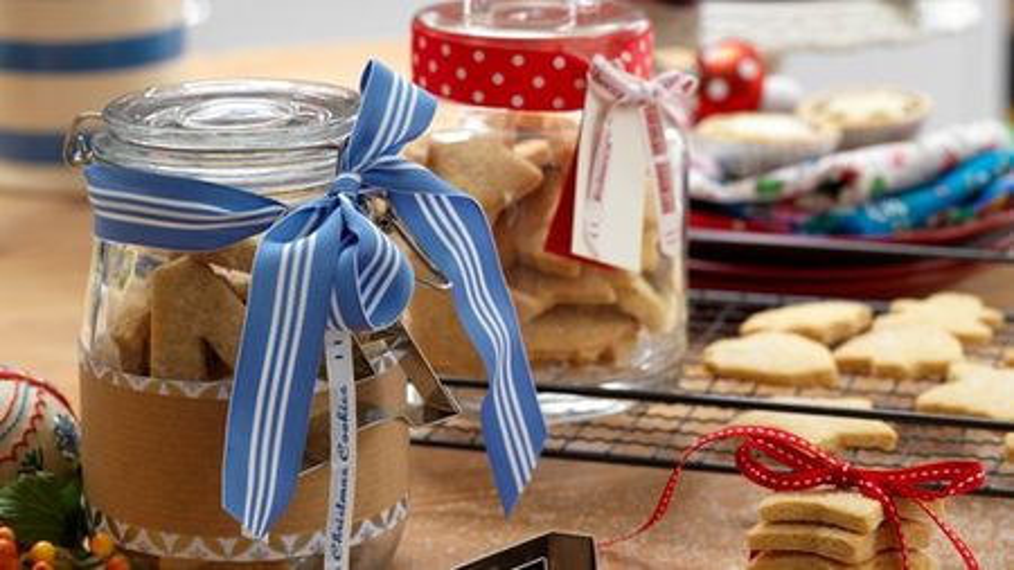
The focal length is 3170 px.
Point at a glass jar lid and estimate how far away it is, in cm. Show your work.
Location: (233, 131)
Endpoints: (93, 136), (350, 131)
Size in pixels = √((350 − 93)² + (136 − 131)²) = 257 px
True size ≈ 9.5 cm
Depth = focal length × true size / size in pixels = 3170 × 9.5 / 257 = 117.2 cm
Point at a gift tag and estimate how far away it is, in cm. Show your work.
Location: (609, 183)
Endpoints: (596, 88), (609, 264)
Size in pixels = √((609 − 596)² + (264 − 88)²) = 176 px
True size ≈ 7.5 cm
Depth = focal length × true size / size in pixels = 3170 × 7.5 / 176 = 135.1 cm
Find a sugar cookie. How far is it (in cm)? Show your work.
Location: (837, 510)
Endpoints: (758, 508), (940, 512)
Size in pixels = √((940 − 758)² + (512 − 508)²) = 182 px
True size ≈ 6.8 cm
Depth = focal length × true size / size in pixels = 3170 × 6.8 / 182 = 118.4 cm
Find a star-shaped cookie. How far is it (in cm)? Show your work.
Location: (828, 424)
Endpoints: (737, 415), (895, 433)
Size in pixels = √((895 − 737)² + (433 − 415)²) = 159 px
True size ≈ 6.6 cm
Depth = focal length × true size / size in pixels = 3170 × 6.6 / 159 = 131.6 cm
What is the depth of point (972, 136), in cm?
162.0
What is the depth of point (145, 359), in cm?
117.5
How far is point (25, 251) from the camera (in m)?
1.704
